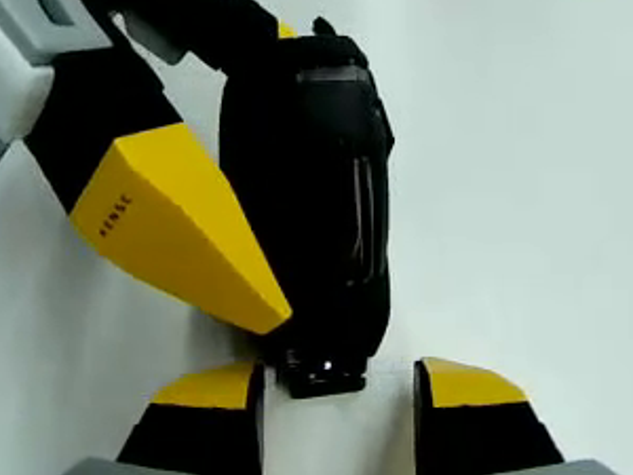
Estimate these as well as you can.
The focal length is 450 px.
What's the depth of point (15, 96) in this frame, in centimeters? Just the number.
6.5

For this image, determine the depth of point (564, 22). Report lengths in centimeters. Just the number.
32.7

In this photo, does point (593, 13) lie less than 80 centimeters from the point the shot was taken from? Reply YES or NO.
YES.

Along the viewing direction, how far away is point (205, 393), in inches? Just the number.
3.7

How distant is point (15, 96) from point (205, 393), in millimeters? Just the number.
72

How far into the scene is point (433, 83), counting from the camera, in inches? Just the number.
10.2

